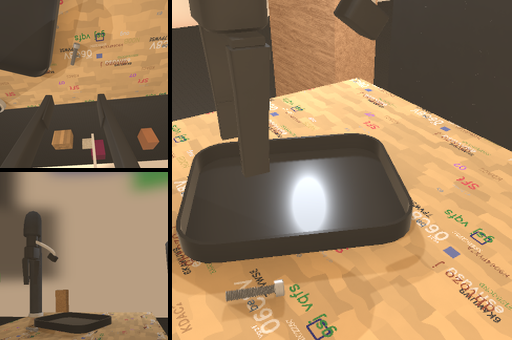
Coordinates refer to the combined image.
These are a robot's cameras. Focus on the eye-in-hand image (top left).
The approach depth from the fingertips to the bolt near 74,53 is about 18 centimeters.
